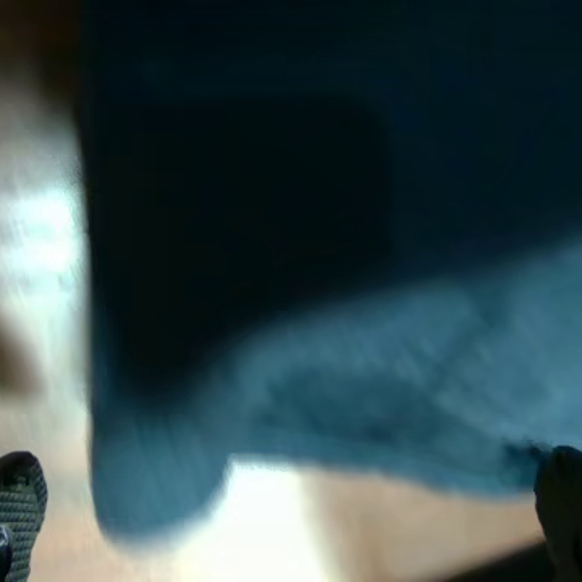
The end effector points straight at the cloth at pixel <447, 204> after shifting 0.034 m to the right and 0.039 m up.
For the fingertips to be even with the cloth at pixel <447, 204>, the arm must advance 0.039 m.
